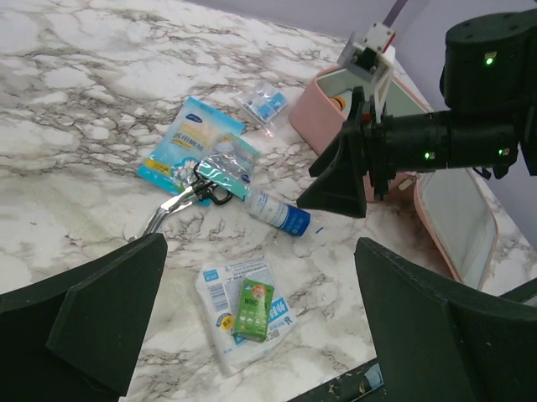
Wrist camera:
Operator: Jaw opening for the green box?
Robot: approximately 3.3 cm
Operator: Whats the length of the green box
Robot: approximately 5.7 cm
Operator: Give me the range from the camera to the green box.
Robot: approximately 34.9 cm
